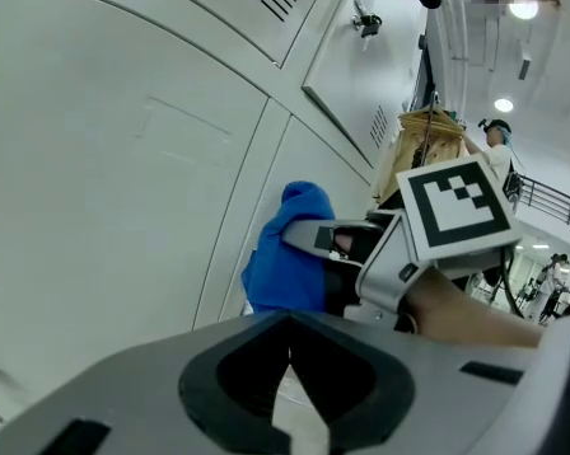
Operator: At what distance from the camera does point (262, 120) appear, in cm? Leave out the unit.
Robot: 15.2
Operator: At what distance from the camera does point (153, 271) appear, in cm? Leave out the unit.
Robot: 13.8
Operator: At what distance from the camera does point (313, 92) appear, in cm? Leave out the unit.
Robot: 16.8
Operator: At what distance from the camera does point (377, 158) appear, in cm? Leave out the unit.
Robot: 34.0
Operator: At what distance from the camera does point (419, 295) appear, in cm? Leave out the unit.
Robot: 11.0
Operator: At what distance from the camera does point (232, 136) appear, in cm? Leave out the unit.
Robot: 14.0
